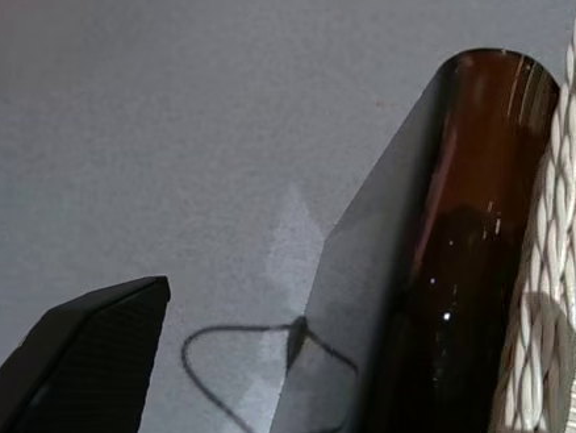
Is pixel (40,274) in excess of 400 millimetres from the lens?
Yes

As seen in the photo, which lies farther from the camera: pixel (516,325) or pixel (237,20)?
pixel (237,20)

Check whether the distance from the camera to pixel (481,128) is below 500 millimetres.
Yes

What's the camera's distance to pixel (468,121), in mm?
210

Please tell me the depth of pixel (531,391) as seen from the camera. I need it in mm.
127

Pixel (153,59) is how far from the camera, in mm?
665

